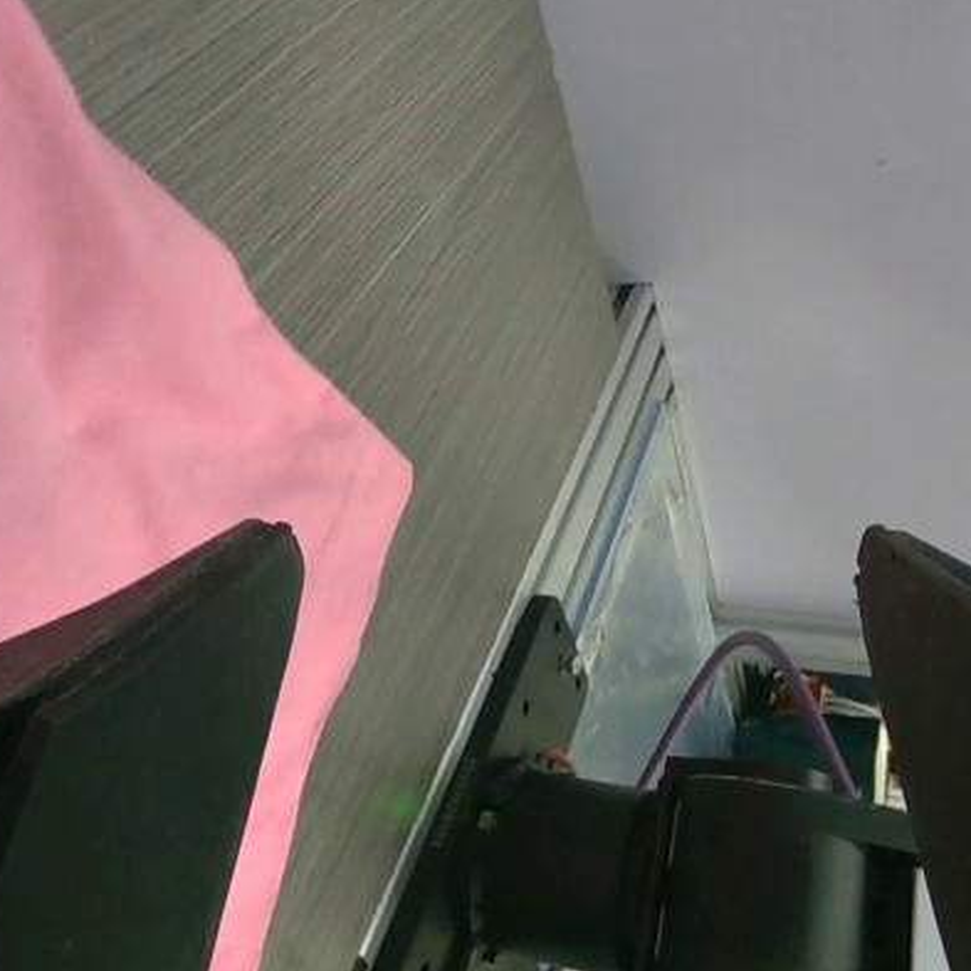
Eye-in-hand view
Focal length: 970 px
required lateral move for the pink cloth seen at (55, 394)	left
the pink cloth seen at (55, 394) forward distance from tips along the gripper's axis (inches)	1.7
